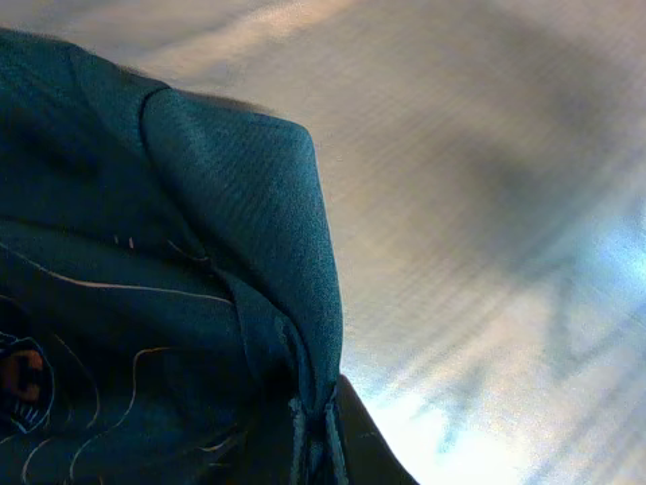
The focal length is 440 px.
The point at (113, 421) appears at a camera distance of 14 centimeters.
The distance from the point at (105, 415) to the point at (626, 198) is 30 centimeters.
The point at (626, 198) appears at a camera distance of 27 centimeters.
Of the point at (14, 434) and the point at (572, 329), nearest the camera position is the point at (14, 434).
